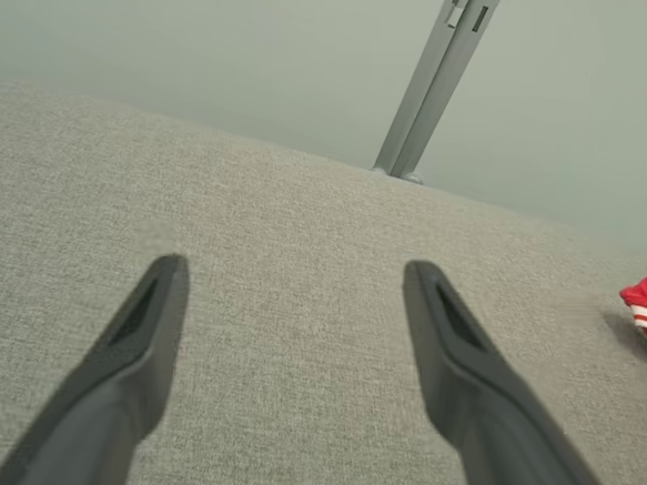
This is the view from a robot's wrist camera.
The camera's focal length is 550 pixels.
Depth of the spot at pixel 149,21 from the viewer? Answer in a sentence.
Relative to the camera, the spot at pixel 149,21 sits at a depth of 23.9 inches.
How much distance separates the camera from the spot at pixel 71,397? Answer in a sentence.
From where the picture was taken, the spot at pixel 71,397 is about 2.9 inches away.
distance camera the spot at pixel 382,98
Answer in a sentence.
Looking through the camera, the spot at pixel 382,98 is about 29.2 inches away.
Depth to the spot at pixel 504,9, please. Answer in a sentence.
The spot at pixel 504,9 has a depth from the camera of 27.7 inches.
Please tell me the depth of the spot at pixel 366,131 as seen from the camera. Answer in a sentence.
The spot at pixel 366,131 lies at roughly 30.3 inches from the camera.
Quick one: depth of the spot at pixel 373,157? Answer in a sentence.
Along the camera's viewing axis, the spot at pixel 373,157 is 31.5 inches out.
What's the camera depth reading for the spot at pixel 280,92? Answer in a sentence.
The distance between the camera and the spot at pixel 280,92 comes out to 27.7 inches.
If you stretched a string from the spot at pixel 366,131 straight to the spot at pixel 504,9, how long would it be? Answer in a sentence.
The distance of the spot at pixel 366,131 from the spot at pixel 504,9 is about 9.0 inches.
